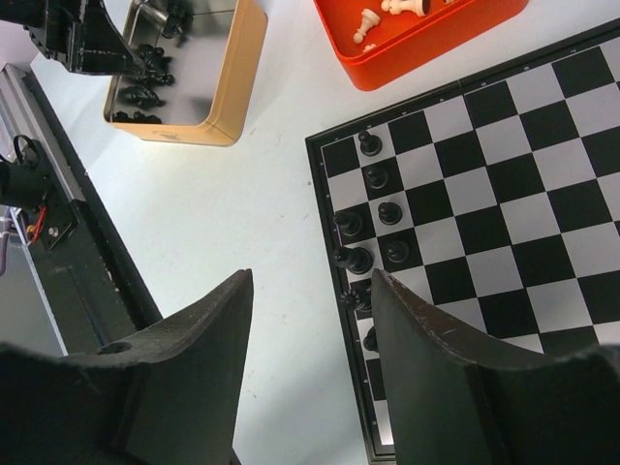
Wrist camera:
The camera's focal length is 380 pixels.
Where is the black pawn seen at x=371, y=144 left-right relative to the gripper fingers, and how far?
5.5 centimetres right

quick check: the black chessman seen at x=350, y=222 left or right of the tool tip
right

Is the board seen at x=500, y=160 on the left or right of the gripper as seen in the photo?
right

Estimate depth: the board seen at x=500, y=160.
31.9 centimetres

